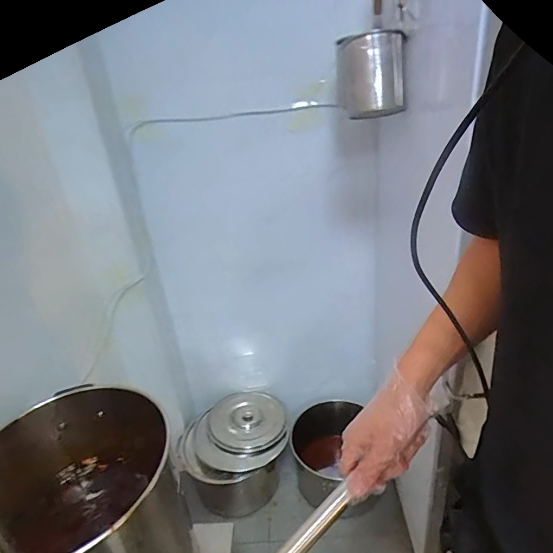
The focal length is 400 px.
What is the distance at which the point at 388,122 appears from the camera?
1.158 metres

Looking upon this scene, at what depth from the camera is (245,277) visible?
62.77 inches

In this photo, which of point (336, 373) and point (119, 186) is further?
point (336, 373)

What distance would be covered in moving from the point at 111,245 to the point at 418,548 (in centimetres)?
126.6

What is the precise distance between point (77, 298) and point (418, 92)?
1.057m

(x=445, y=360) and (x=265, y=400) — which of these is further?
(x=265, y=400)

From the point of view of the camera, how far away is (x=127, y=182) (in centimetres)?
102.1

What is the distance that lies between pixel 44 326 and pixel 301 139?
978 millimetres

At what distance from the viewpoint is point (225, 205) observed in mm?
1401

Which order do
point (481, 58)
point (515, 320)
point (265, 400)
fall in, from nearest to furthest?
point (515, 320) → point (481, 58) → point (265, 400)

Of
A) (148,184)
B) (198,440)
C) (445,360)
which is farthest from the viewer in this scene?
(198,440)

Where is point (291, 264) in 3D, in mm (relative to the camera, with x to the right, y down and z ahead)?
(61, -48, 1575)

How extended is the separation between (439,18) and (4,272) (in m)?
1.173

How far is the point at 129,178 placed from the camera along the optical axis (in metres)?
1.018

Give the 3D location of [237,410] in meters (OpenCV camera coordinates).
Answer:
(-0.149, 0.509, 1.524)

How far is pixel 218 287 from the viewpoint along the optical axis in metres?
1.602

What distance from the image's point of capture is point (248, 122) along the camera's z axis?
1.159 m

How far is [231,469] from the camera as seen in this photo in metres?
1.343

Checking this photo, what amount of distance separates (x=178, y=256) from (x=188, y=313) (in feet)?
0.860

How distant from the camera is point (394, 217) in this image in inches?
50.86

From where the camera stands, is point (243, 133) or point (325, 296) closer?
point (243, 133)

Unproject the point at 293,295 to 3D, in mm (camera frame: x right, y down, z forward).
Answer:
(67, 76, 1627)

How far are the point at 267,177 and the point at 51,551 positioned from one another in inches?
44.39
